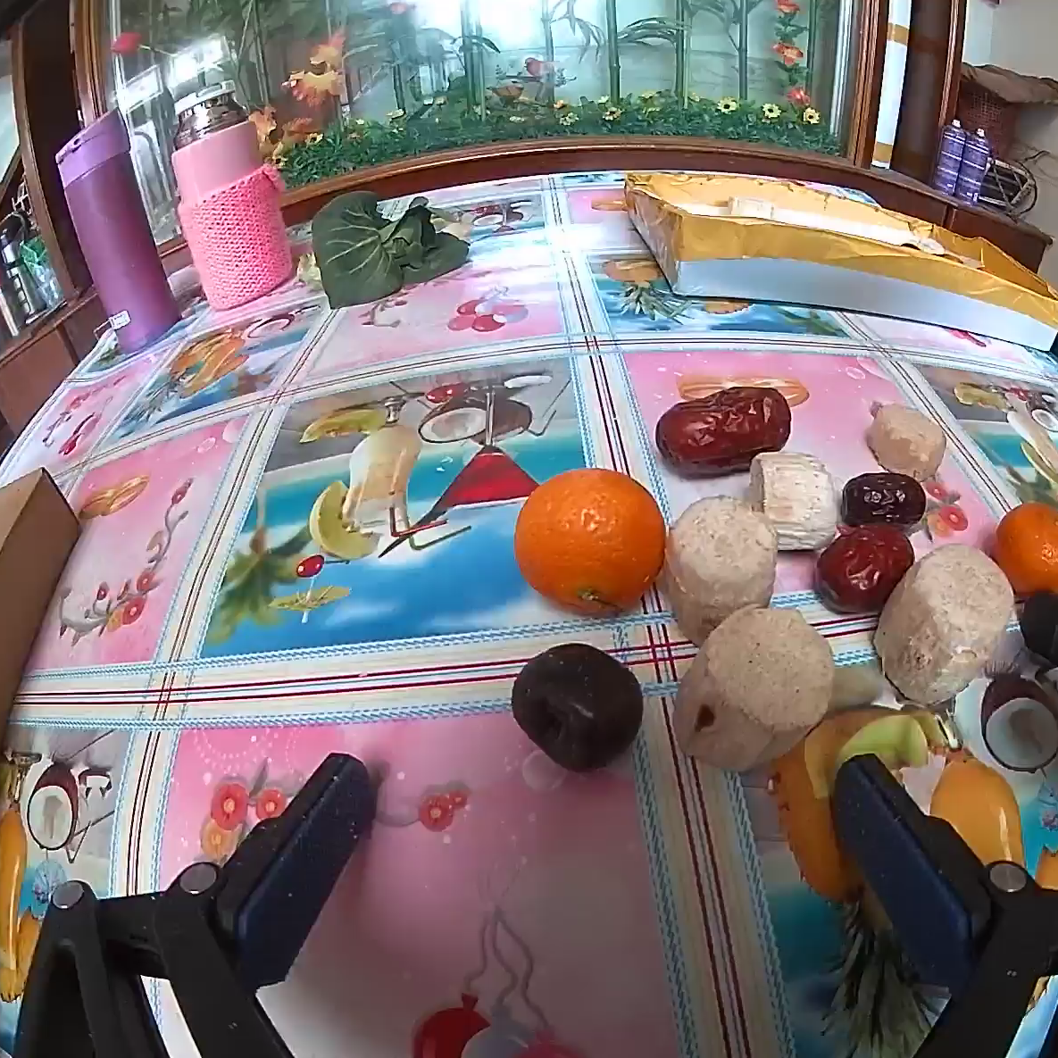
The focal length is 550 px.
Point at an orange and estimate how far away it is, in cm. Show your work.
Position in the image: (588, 542)
Edge pixels: (521, 511), (661, 566)
Span in the image = √((661 - 521)² + (566 - 511)²) = 150 px
Real span ≈ 3.4 cm
Distance = focal length × real span / span in the image = 550 × 3.4 / 150 = 12.5 cm
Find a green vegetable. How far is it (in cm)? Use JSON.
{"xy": [365, 256], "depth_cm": 26.5}
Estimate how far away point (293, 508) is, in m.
0.17
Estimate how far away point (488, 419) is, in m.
0.19
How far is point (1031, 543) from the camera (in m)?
0.13
